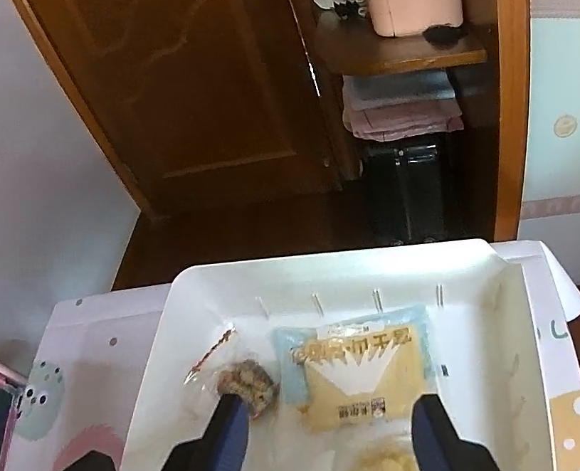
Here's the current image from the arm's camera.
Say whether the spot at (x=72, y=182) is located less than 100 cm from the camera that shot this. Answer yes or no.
No.
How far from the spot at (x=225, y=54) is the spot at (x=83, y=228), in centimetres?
The distance is about 74.2 cm.
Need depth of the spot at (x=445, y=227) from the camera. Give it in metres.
It's roughly 1.191 m from the lens.
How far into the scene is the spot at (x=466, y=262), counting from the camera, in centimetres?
About 34.6 cm.
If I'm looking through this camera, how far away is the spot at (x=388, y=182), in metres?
It's roughly 1.104 m from the lens.
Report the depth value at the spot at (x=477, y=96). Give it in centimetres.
The spot at (x=477, y=96) sits about 77.3 cm away.
